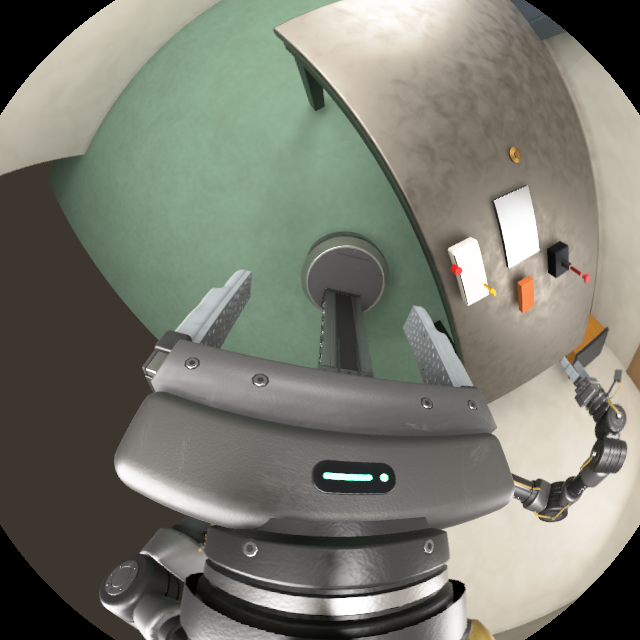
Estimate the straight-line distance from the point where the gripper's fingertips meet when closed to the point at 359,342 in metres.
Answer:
0.897

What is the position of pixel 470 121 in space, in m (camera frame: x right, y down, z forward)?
(0.435, -0.574, 0.378)

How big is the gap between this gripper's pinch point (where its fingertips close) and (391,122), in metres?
0.607

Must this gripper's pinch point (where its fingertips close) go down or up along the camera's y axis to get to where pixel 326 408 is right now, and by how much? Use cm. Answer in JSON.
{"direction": "down", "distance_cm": 3.6}

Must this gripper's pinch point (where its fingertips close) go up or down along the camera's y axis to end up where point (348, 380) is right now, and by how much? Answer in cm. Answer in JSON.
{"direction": "down", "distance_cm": 3.1}

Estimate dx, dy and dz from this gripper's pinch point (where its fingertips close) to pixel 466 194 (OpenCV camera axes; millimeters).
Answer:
(429, -362, 362)

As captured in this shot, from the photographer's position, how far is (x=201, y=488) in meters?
0.032

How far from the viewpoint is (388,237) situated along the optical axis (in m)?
1.422

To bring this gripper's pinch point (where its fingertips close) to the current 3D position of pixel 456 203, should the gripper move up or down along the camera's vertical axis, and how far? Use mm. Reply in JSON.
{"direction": "up", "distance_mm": 333}

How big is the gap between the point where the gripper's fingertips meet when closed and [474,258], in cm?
66.3

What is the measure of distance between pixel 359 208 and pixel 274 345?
1331mm

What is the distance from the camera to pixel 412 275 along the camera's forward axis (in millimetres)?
1564

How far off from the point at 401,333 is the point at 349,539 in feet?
6.450

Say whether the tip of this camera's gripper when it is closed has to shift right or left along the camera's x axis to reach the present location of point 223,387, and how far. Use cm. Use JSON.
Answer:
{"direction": "left", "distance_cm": 3.3}

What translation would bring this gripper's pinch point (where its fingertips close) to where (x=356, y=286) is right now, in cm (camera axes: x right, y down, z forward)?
(21.3, -19.0, 121.4)

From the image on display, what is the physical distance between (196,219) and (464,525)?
142.99 inches

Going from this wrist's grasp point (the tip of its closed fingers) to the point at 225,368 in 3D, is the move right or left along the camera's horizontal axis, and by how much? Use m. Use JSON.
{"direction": "left", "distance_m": 0.035}

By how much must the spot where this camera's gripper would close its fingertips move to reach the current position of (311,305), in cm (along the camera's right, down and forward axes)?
(-7.4, -9.8, 160.3)

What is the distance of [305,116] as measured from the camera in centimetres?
99.3

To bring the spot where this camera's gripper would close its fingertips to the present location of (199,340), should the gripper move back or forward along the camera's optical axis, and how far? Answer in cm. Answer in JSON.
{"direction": "back", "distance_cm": 6.9}
